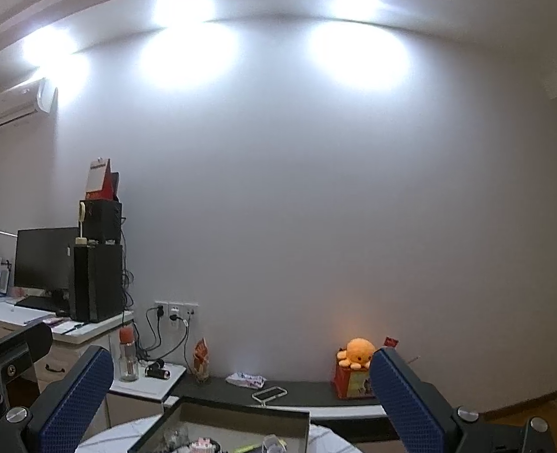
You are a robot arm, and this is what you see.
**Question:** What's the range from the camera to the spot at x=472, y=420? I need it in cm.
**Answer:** I'd estimate 6.5 cm.

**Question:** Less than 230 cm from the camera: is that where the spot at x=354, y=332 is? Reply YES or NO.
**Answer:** YES

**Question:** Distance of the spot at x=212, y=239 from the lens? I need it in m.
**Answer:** Roughly 1.515 m.

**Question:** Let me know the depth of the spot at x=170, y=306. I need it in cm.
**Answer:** The camera is 147.7 cm from the spot at x=170, y=306.

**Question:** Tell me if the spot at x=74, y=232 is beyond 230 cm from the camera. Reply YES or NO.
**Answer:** NO

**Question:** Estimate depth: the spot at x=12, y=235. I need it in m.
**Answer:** Close to 1.520 m.

